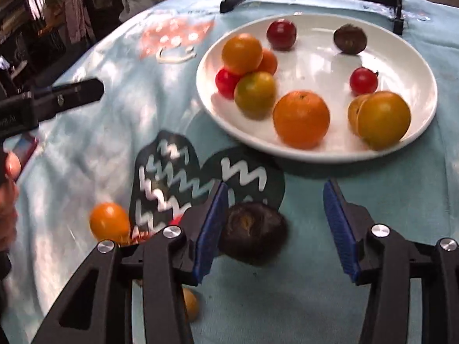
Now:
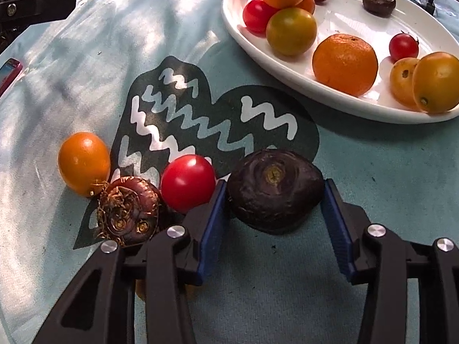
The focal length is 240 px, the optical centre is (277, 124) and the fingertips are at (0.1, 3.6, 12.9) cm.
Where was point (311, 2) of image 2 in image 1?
[272, 58]
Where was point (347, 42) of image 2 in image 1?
[296, 101]
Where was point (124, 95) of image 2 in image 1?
[131, 167]
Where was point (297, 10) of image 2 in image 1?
[256, 75]
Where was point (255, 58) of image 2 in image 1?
[225, 128]
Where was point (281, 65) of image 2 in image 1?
[242, 134]
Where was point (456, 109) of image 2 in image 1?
[407, 137]
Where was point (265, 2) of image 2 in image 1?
[230, 72]
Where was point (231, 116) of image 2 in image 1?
[215, 176]
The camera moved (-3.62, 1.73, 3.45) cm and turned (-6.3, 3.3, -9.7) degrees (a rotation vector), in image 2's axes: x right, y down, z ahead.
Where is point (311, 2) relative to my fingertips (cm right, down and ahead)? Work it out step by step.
In image 1: (272, 58)
Lens distortion: too large to triangulate
Depth ≈ 19.9 cm
Right of the camera ≈ 3.1 cm
Down from the camera ≈ -11.3 cm
From the fingertips = (right, down, depth) - fingertips = (3.1, -11.3, 19.9) - (0.1, 3.6, 12.9) = (3.0, -14.9, 7.0) cm
Between the fingers? no
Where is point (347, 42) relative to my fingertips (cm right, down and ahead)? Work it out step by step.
In image 1: (296, 101)
Lens distortion: too large to triangulate
Depth ≈ 14.5 cm
Right of the camera ≈ 4.6 cm
Down from the camera ≈ -5.4 cm
From the fingertips = (right, down, depth) - fingertips = (4.6, -5.4, 14.5) - (0.1, 3.6, 12.9) = (4.5, -9.0, 1.6) cm
Between the fingers? no
